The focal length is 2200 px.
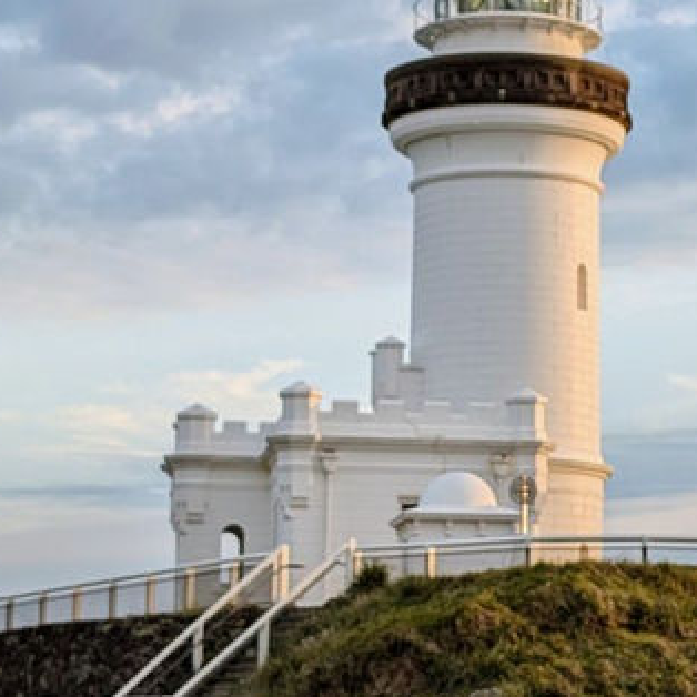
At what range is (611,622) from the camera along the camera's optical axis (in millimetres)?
32436

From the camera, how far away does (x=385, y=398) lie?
48.0 meters

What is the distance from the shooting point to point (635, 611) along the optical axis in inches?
1300

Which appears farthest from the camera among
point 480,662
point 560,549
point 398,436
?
point 398,436

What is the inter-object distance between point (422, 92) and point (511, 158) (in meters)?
2.45

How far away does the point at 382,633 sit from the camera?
31.9 metres

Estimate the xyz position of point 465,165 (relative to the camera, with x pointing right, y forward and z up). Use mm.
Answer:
(2567, 48421, 4034)

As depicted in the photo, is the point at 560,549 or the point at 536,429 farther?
the point at 536,429

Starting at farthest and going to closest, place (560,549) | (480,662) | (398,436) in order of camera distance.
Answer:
(398,436) > (560,549) > (480,662)

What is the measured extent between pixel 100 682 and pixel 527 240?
1483cm

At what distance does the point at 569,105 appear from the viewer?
4792 centimetres

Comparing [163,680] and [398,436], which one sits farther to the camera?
[398,436]

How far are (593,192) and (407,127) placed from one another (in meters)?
4.43

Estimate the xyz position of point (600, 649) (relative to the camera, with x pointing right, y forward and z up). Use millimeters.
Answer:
(3583, 31277, -4277)

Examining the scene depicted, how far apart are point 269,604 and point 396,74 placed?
15274mm

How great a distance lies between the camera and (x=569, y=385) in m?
48.2

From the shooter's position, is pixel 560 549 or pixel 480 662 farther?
pixel 560 549

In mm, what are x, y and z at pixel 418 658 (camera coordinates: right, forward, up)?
(983, 30951, -4343)

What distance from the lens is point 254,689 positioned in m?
33.3

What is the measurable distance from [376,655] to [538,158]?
19324 millimetres

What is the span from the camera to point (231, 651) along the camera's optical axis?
35188 millimetres

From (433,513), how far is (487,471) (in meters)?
5.66

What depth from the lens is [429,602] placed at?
3391cm
